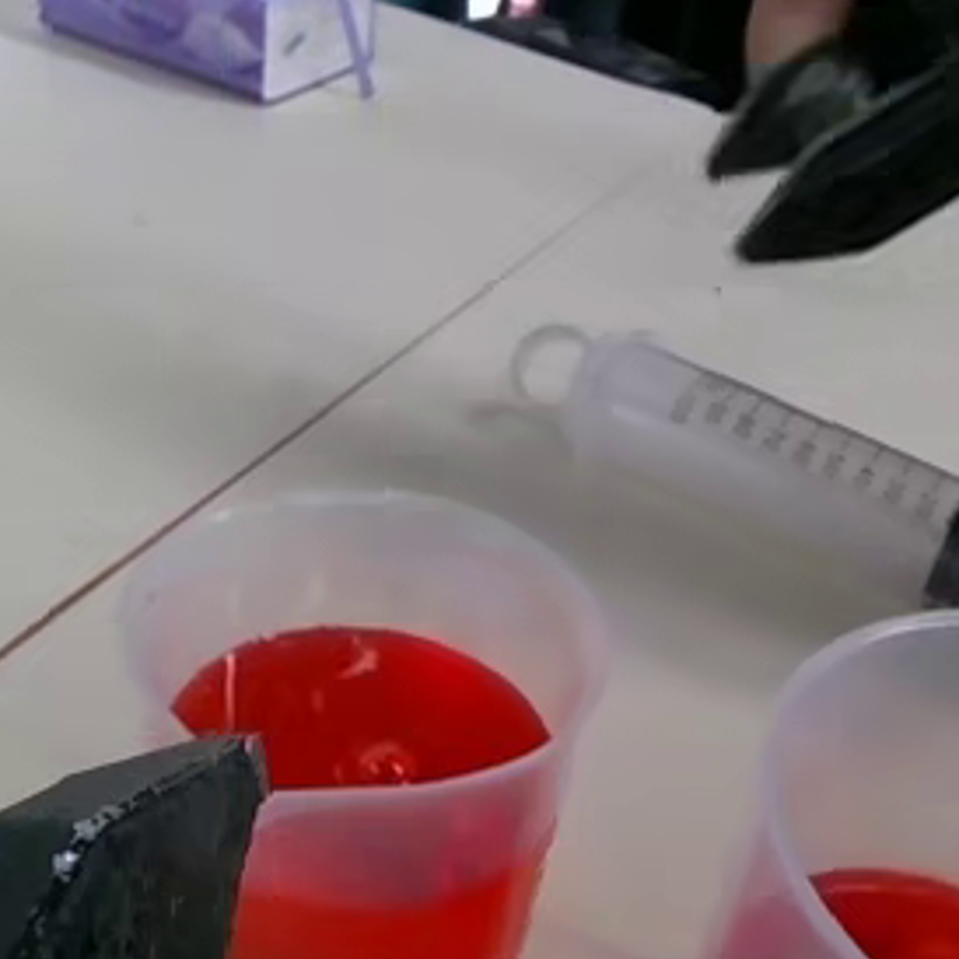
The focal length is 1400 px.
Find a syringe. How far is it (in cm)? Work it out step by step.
Location: (652, 414)
Opposite edges: (777, 530), (825, 421)
Span in pixels = sqrt((825 - 777)^2 + (530 - 421)^2) = 119 px
True span ≈ 3.5 cm
Distance from the camera = focal length * true span / span in pixels = 1400 * 3.5 / 119 = 41.2 cm
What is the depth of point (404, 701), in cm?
24.9
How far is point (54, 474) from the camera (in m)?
0.373
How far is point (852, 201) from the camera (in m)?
0.336
